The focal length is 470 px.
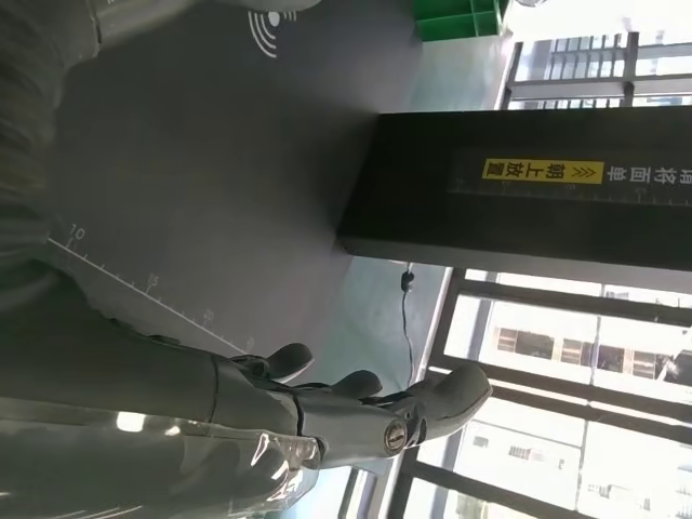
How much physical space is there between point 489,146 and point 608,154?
95 millimetres

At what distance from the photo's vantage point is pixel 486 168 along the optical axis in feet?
1.303

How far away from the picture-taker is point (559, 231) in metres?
0.347

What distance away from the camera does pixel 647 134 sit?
354mm

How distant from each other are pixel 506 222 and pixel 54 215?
0.302 metres

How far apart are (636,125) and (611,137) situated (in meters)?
0.021

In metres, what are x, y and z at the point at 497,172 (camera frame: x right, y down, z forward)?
(0.129, -0.074, 0.390)

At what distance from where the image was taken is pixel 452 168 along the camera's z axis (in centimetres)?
41.0

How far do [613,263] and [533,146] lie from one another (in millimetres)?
124

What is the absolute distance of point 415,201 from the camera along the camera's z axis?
0.409 m

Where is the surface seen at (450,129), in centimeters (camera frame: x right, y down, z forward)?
(9.8, -12.1, 43.1)

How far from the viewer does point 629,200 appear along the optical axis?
1.099ft

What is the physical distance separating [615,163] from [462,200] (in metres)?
0.120

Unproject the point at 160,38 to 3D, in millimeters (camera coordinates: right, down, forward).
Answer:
(-93, -111, 238)

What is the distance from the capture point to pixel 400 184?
0.424 m

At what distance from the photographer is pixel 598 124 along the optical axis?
37.4 centimetres

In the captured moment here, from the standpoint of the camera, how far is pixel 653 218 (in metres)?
0.323
